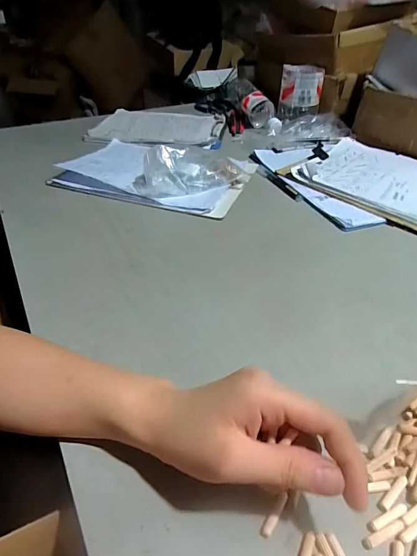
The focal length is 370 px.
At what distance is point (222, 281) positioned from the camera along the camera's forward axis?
1.451 ft

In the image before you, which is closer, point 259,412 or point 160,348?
point 259,412

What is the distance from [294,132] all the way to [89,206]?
0.484 metres

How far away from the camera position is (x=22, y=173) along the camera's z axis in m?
0.928

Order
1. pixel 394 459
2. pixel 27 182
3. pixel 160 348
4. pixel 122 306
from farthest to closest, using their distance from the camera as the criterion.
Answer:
pixel 27 182
pixel 122 306
pixel 160 348
pixel 394 459

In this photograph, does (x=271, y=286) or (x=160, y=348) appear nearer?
(x=160, y=348)

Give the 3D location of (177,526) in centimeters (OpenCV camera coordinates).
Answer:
(-2.1, 16.4, 24.8)

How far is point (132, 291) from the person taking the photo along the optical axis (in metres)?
0.429

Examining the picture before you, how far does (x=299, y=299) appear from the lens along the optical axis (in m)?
0.413

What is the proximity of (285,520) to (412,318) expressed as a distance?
0.821 feet

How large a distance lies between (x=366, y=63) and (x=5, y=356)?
2.734 ft

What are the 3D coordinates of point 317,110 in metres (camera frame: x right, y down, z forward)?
(0.233, -0.361, 0.789)

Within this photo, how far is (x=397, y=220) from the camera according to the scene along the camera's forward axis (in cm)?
53.7

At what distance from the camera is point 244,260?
463 millimetres

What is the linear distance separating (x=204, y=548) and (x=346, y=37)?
0.835 meters

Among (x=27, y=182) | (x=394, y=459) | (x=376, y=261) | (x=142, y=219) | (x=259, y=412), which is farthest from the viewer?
(x=27, y=182)

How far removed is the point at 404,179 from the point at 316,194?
161mm

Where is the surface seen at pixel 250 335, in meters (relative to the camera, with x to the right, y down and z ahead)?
(0.042, 0.058, 0.380)

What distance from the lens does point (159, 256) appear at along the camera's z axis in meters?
0.484

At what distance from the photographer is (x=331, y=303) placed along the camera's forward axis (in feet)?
1.351

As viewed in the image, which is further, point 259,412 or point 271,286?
point 271,286

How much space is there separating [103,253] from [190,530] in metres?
0.335

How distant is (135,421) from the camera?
0.252 meters
